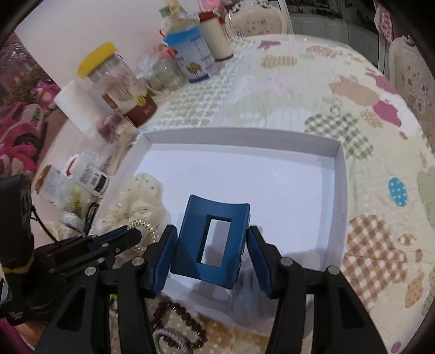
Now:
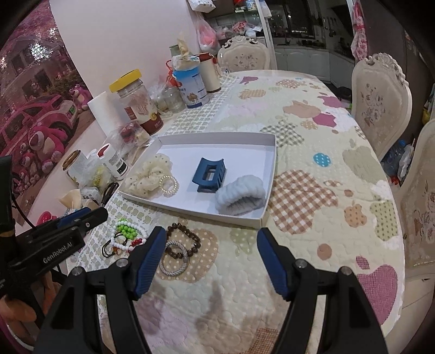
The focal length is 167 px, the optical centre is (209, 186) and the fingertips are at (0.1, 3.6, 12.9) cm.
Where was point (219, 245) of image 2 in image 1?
[234, 345]
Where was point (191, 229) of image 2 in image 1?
[193, 314]
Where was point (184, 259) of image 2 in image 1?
[183, 352]
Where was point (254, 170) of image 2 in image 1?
[307, 212]
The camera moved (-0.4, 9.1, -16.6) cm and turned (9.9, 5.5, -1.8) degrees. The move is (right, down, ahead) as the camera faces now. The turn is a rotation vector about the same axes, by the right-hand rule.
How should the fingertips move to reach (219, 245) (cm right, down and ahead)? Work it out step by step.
In image 1: (234, 345)
Lens distortion: too large to triangulate
Depth ≈ 25.1 cm
Right of the camera ≈ 1.5 cm
Down from the camera ≈ 9.4 cm
Offset = (right, down, depth) − fingertips = (1.5, 9.4, 25.1) − (0.1, 3.6, 12.9) = (1.4, 5.8, 12.2) cm
Between the fingers? no
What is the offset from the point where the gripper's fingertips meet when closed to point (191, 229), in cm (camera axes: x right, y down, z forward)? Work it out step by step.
In image 1: (193, 314)
Lens distortion: too large to triangulate
Depth ≈ 28.3 cm
Right of the camera ≈ -3.2 cm
Down from the camera ≈ 7.5 cm
Offset = (right, down, depth) − fingertips = (-3.2, 7.5, 28.3) − (0.1, 3.6, 12.9) = (-3.3, 3.9, 15.4) cm
Between the fingers? no
